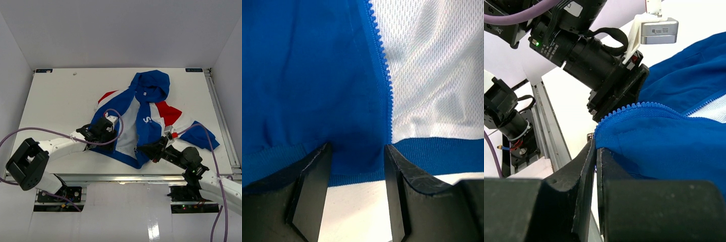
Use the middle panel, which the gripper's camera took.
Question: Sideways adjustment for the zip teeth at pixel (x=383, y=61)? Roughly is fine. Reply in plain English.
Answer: Roughly 2 centimeters to the right for the zip teeth at pixel (x=383, y=61).

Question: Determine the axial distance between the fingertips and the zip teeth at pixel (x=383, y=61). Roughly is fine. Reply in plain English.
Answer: About 3 centimeters along the axis.

